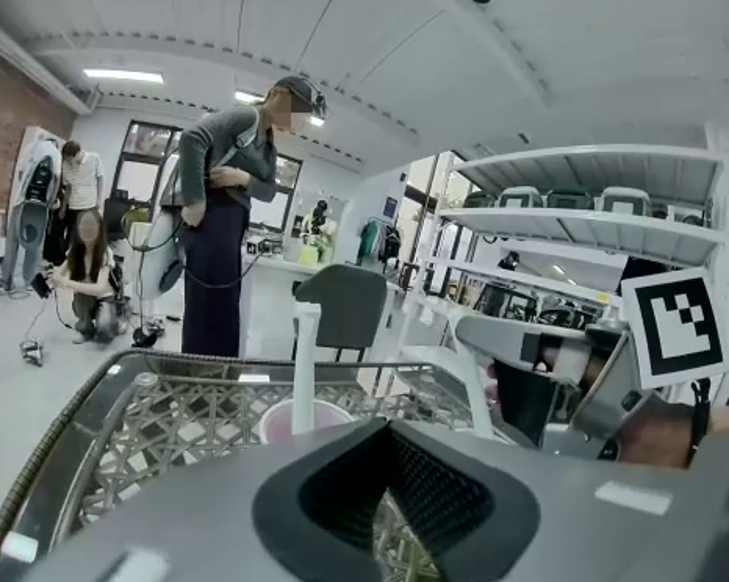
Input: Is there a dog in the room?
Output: No, there is no dog in view.
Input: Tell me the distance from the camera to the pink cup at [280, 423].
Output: 0.18 meters.
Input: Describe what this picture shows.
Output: A wide-angle view of a bright workshop-like room shows a gripper close to the camera, a table with a patterned lattice top, a standing person in a cap and long dark skirt, two more people on the left, and white shelves on the right.
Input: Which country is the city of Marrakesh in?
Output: Marrakesh is in Morocco.
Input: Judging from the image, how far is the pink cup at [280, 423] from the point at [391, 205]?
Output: 5.63 meters.
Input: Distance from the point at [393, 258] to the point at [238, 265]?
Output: 4.84 meters.
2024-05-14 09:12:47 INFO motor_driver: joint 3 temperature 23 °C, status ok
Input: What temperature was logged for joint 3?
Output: The logged temperature for joint 3 was 23 °C.
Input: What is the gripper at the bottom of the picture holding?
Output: It doesn't appear to be holding anything.
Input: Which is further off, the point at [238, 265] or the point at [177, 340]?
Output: The point at [177, 340].
